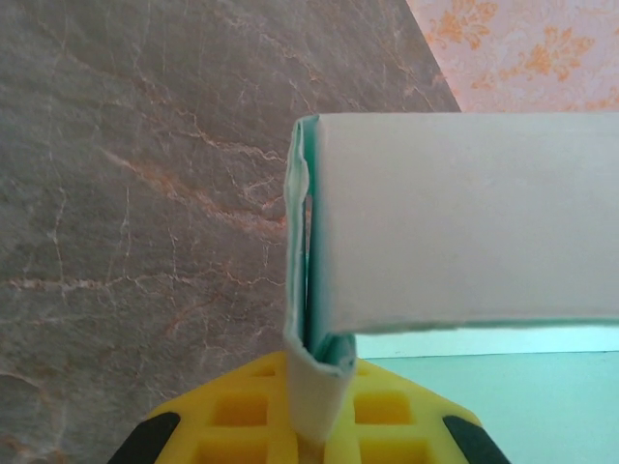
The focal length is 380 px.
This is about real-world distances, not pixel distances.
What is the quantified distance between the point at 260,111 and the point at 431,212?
16.3 centimetres

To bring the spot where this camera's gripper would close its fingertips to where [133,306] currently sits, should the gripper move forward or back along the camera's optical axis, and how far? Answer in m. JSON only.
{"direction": "forward", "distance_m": 0.053}

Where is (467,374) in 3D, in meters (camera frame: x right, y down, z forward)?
(0.057, 0.049, 0.132)

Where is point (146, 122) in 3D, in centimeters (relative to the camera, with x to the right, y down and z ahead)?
(-6.6, -4.6, 15.8)

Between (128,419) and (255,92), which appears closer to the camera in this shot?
(128,419)

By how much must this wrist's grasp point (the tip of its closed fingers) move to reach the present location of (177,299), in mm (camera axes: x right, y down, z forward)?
(-55, -7, 66)

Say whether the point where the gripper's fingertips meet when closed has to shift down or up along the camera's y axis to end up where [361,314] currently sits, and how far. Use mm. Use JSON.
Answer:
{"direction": "up", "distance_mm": 23}

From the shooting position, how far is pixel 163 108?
16.4 cm

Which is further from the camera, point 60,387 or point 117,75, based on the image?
point 117,75

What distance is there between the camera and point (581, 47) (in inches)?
13.75

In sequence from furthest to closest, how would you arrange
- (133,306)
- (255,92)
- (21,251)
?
1. (255,92)
2. (133,306)
3. (21,251)

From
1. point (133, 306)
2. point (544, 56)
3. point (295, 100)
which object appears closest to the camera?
point (133, 306)

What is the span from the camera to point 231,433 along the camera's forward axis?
2.30 inches

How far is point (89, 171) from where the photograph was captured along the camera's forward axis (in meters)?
0.140

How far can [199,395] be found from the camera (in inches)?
2.75

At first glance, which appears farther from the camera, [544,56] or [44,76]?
[544,56]

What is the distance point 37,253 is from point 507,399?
6.48 inches

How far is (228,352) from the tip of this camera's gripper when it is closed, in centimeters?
9.1

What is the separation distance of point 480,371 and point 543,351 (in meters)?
0.026

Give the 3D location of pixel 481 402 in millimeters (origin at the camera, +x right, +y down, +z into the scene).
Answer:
(59, 57, 126)

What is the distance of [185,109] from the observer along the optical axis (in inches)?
6.76

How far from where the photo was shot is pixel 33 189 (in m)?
0.126

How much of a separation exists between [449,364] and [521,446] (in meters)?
0.031

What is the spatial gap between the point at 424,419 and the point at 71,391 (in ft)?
0.397

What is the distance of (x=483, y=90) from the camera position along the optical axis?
413 millimetres

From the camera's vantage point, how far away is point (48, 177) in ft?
0.427

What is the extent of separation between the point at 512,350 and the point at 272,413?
4.24 inches
